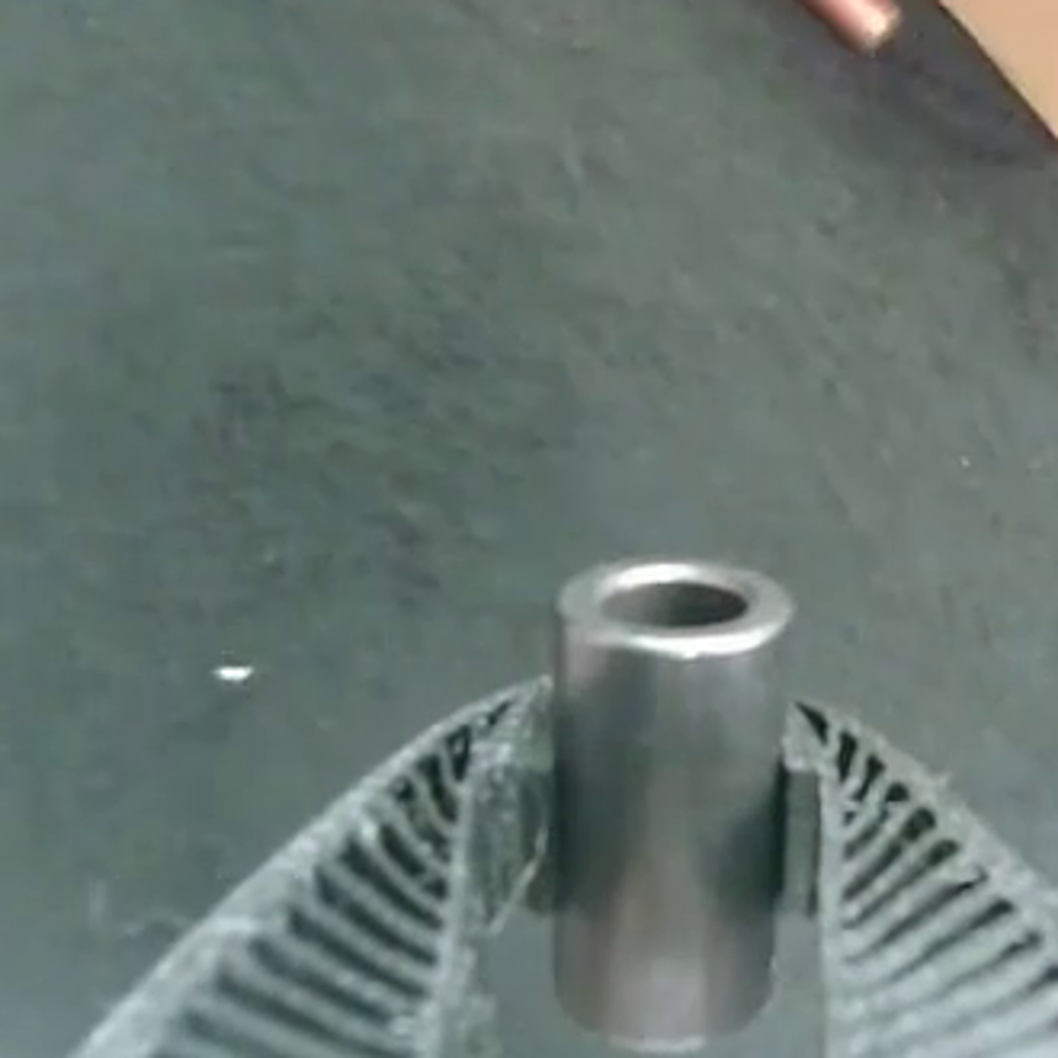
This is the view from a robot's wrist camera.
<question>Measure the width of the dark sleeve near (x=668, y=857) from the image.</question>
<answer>approx. 0.8in</answer>
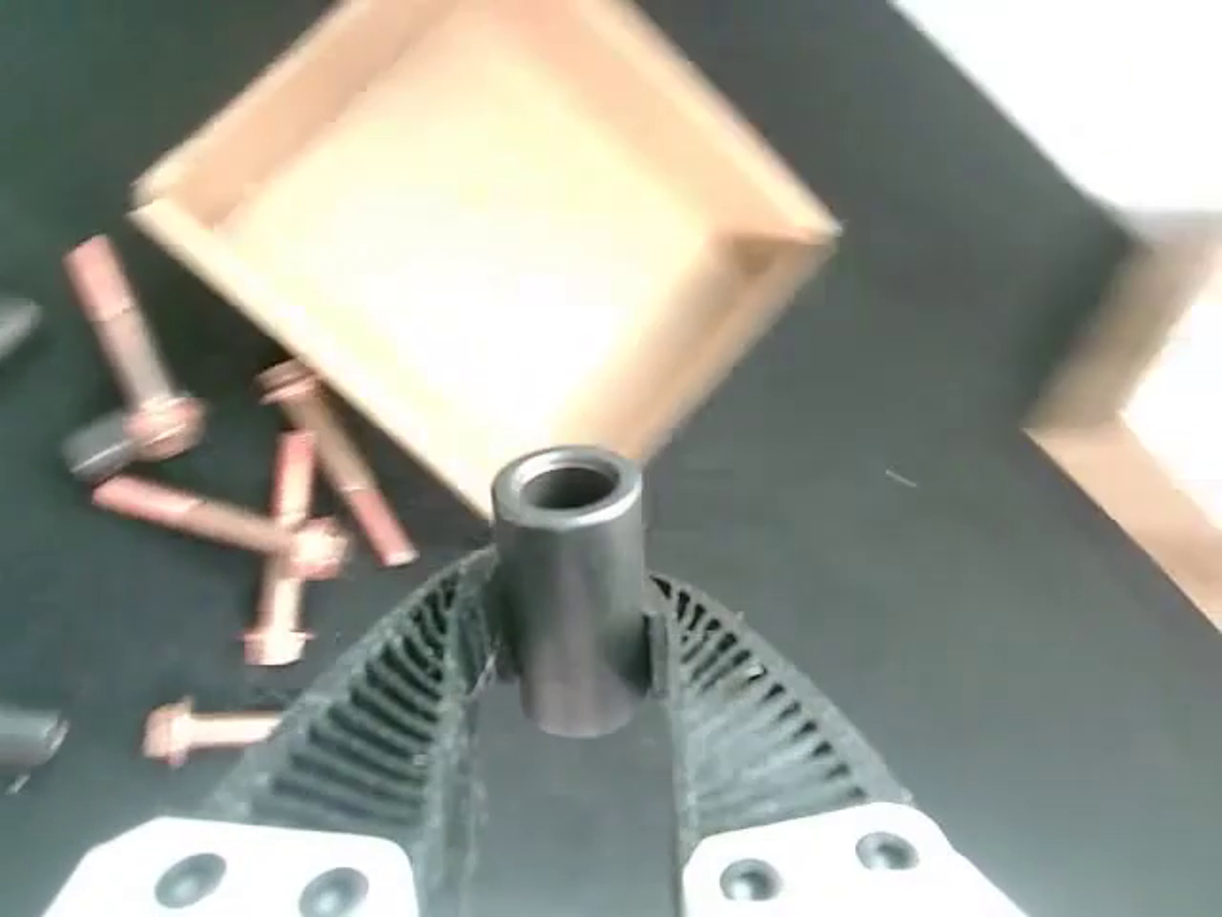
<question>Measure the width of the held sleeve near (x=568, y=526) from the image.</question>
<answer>approx. 0.8in</answer>
